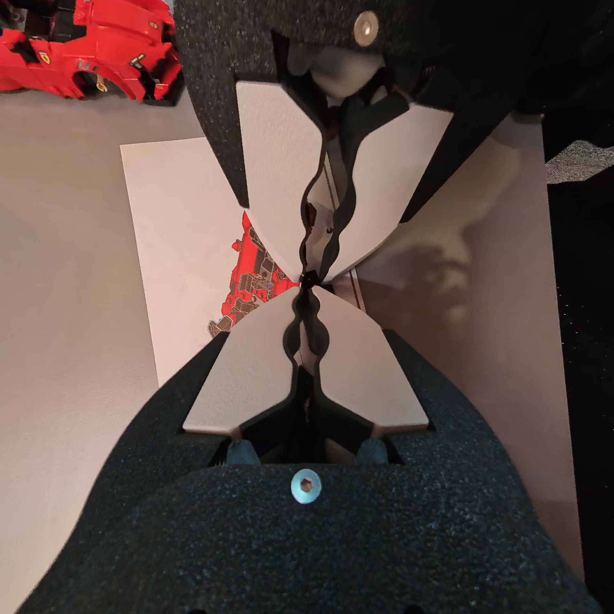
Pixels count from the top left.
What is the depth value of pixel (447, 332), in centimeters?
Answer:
Around 16cm.
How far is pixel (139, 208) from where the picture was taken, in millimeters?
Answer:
156mm or so.
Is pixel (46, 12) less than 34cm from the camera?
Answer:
yep
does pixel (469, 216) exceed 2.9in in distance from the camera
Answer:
yep
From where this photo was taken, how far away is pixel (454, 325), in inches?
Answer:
I'd say 7in.
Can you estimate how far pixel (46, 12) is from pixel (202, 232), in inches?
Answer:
About 7in.
